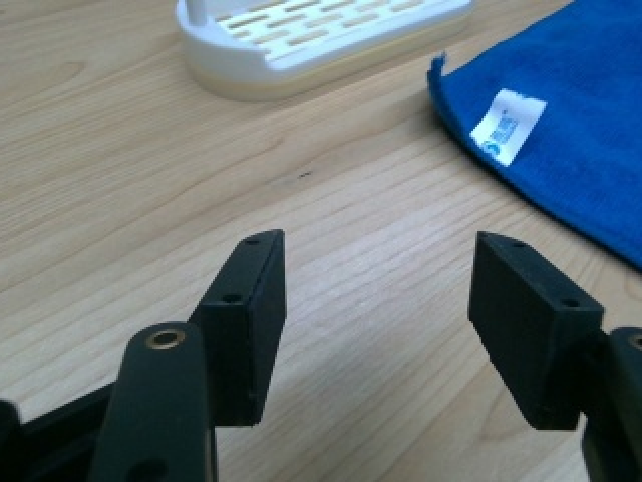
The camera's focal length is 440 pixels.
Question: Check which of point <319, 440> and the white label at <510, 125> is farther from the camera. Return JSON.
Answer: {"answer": "white label at <510, 125>"}

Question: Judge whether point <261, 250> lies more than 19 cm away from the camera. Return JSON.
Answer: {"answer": false}

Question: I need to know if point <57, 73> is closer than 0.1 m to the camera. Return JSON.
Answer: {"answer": false}

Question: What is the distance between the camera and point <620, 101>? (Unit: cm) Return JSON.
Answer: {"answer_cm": 20.3}

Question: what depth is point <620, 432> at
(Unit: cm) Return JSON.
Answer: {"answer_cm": 5.9}

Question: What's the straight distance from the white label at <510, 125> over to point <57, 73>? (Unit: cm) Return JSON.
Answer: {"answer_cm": 20.3}

